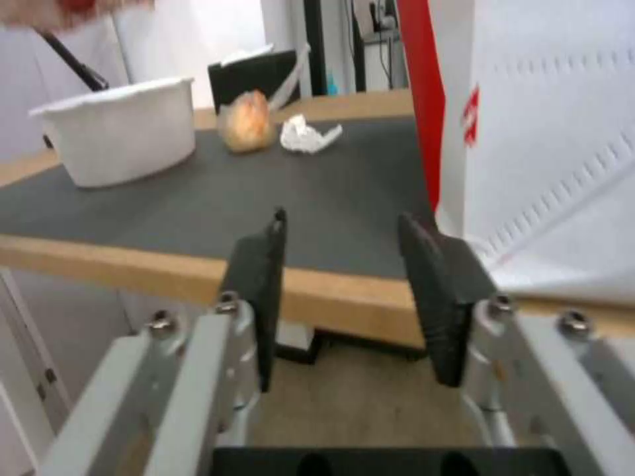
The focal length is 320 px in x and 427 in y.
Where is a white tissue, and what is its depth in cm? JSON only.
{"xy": [298, 137], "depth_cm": 46.7}
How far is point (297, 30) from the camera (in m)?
1.078
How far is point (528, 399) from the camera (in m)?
0.068
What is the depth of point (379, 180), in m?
0.355
